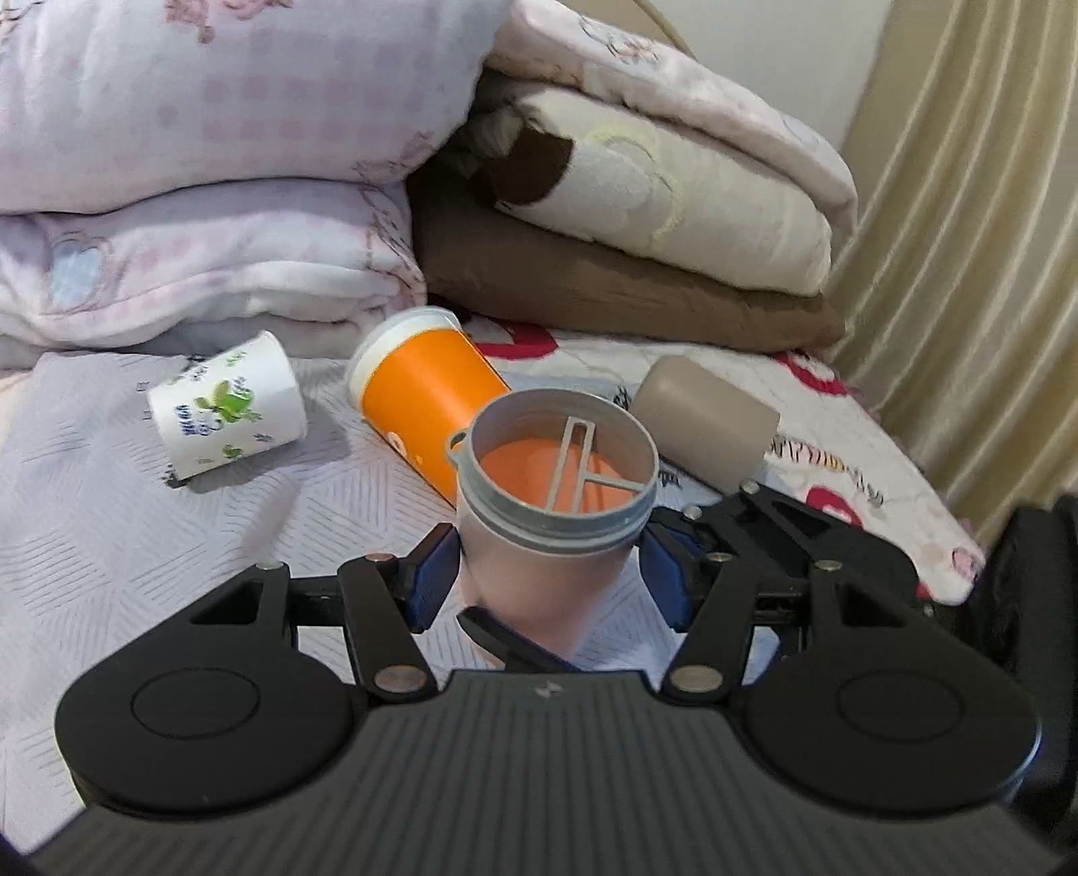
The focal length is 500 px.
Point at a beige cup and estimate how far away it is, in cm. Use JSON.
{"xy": [708, 422], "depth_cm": 36.0}
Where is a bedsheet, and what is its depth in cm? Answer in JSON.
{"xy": [135, 553], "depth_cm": 18.4}
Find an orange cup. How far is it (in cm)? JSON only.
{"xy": [432, 398], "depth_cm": 27.4}
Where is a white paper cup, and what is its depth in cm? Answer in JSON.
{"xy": [226, 408], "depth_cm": 22.3}
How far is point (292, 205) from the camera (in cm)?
29.9
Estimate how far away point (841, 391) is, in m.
0.73
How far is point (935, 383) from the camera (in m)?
0.84
